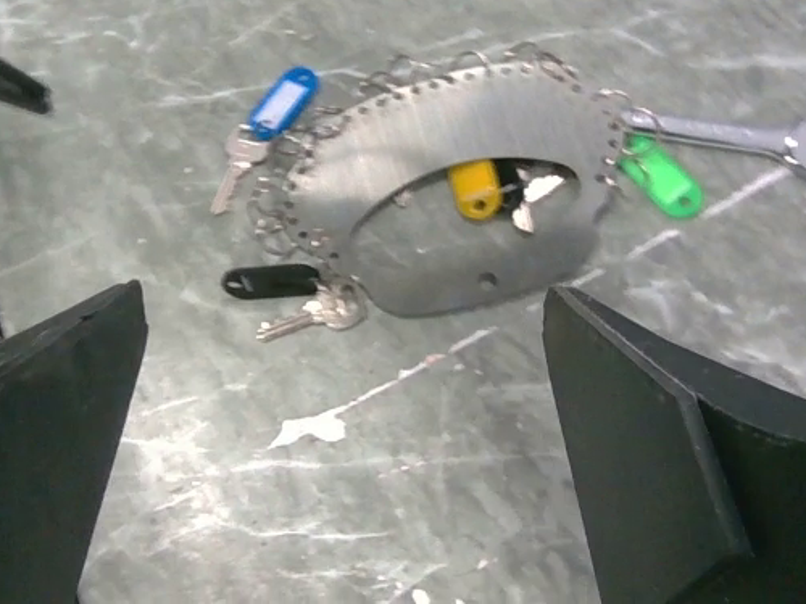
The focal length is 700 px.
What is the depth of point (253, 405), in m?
0.32
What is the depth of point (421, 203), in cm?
35.2
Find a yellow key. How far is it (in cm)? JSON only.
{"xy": [476, 184], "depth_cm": 34.5}
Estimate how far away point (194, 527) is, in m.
0.31
